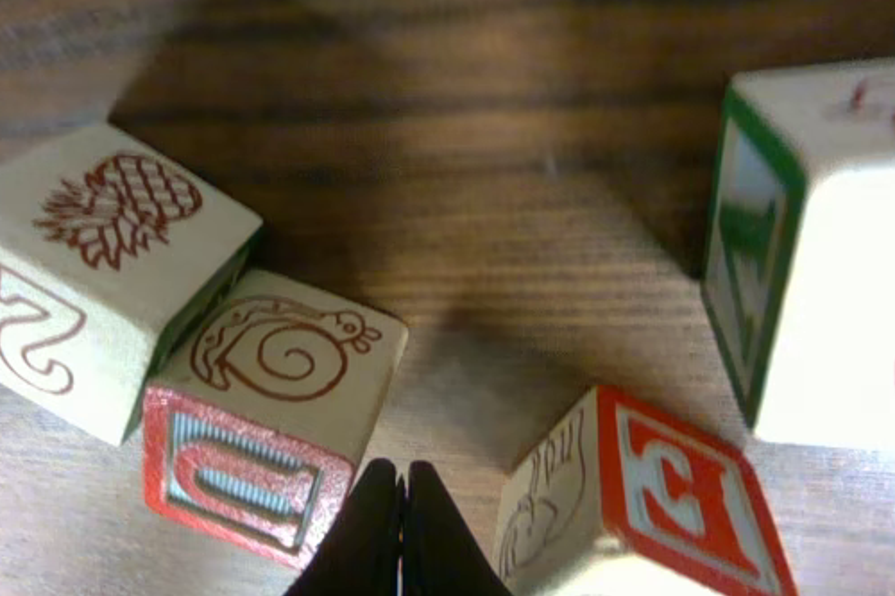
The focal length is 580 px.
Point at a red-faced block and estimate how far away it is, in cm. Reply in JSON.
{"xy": [265, 394], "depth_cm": 8.0}
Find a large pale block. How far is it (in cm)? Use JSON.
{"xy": [90, 242], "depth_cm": 7.7}
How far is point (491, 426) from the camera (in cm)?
10.5
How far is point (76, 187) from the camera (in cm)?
8.1
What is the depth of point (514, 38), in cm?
7.1
